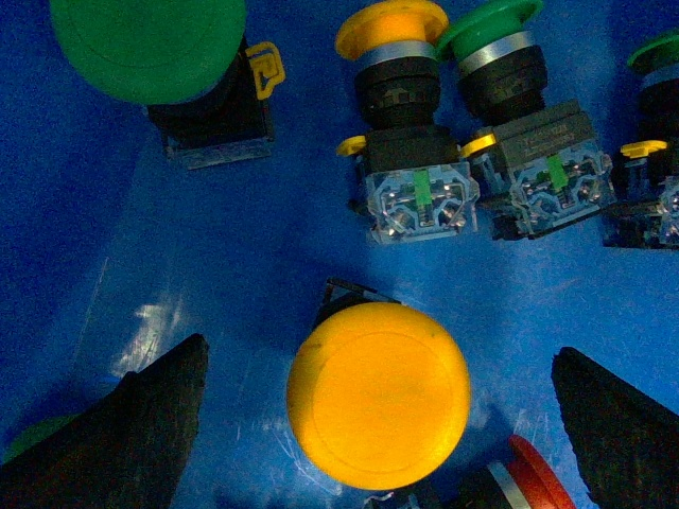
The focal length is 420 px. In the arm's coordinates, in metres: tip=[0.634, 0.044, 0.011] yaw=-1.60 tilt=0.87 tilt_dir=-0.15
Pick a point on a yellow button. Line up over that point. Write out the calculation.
Yellow button: at (379, 396)
Where the gripper would land: (374, 348)
Gap right in the image ≈ -0.004 m
Gap up in the image ≈ -0.011 m
Image right, in the arm's axes = (cos(yaw), sin(yaw)) = (cos(-1.60), sin(-1.60)) = (-0.029, -1.000)
Image up, in the arm's axes = (-sin(yaw), cos(yaw)) = (1.000, -0.029)
Move = gap right × image right + gap up × image up = -0.004 × (-0.029, -1.000) + (-0.011) × (1.000, -0.029) = (-0.011, 0.004) m
New position = tip + move = (0.634, 0.044) + (-0.011, 0.004) = (0.623, 0.048) m
Length of the move = √((-0.011)² + 0.004²) = 0.012 m
Lined up before moving (within 0.02 m)? 0.012 < 0.02, so yes
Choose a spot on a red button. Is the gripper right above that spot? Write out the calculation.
Red button: at (519, 478)
Where the gripper would land: (374, 348)
Gap right in the image ≈ 0.061 m
Gap up in the image ≈ -0.035 m
Image right, in the arm's axes = (cos(yaw), sin(yaw)) = (cos(-1.60), sin(-1.60)) = (-0.029, -1.000)
Image up, in the arm's axes = (-sin(yaw), cos(yaw)) = (1.000, -0.029)
Move = gap right × image right + gap up × image up = 0.061 × (-0.029, -1.000) + (-0.035) × (1.000, -0.029) = (-0.037, -0.060) m
New position = tip + move = (0.634, 0.044) + (-0.037, -0.060) = (0.597, -0.016) m
Length of the move = √((-0.037)² + (-0.060)²) = 0.070 m
Lined up (within 0.02 m)? 0.070 ≥ 0.02, so no
